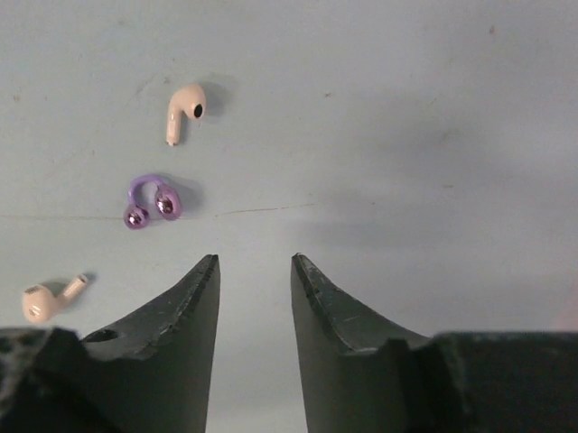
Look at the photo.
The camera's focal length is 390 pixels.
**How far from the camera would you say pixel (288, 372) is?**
28.6 centimeters

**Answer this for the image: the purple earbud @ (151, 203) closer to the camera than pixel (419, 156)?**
yes

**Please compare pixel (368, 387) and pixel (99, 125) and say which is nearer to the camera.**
pixel (368, 387)

